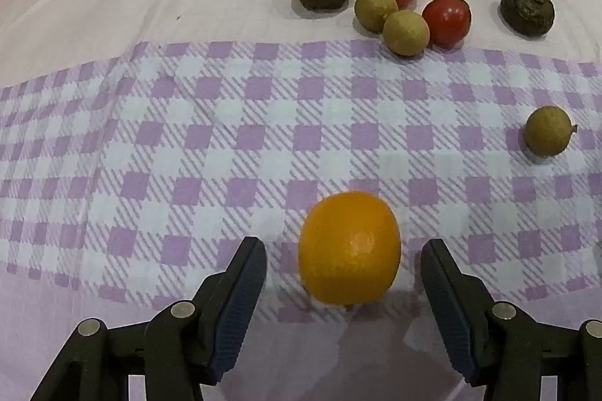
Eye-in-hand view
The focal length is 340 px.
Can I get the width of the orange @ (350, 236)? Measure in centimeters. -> 3.3
